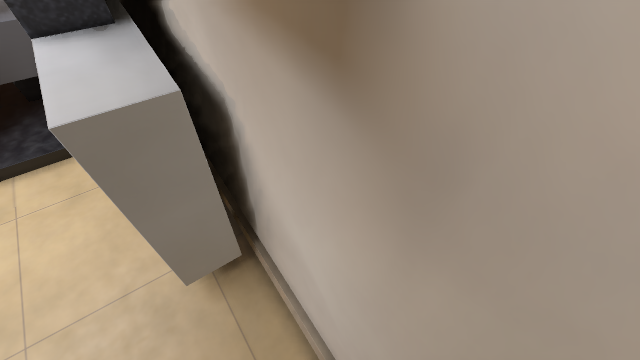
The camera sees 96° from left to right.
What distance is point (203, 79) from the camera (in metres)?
0.542

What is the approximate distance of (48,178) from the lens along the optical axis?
104.7cm

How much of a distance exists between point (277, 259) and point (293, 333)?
21.1 centimetres

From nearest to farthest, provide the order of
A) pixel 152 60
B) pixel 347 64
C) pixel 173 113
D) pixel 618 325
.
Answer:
pixel 618 325 < pixel 347 64 < pixel 173 113 < pixel 152 60

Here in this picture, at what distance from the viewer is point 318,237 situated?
37.6 cm

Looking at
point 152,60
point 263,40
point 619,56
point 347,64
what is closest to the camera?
point 619,56

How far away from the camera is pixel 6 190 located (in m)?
1.006

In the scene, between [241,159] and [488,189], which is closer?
[488,189]

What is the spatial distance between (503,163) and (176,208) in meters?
0.567

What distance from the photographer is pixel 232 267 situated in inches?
34.10

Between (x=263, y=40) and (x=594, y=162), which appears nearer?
(x=594, y=162)

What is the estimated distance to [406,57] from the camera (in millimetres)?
142

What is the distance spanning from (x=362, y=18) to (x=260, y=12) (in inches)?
5.10

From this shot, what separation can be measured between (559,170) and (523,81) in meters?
0.035

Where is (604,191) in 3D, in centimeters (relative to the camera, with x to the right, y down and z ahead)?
(9.6, 0.4, 9.8)

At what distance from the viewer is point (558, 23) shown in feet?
0.293

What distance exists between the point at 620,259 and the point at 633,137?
0.151 feet

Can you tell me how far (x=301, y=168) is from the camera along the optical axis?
0.321 metres

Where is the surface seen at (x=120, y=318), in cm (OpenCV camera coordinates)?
(-52.7, 36.6, 76.5)

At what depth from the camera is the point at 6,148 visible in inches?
41.89

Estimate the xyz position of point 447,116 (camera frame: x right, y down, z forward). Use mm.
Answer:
(60, -30, 137)

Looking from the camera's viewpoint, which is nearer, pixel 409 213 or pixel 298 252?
pixel 409 213

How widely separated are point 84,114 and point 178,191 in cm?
20.0
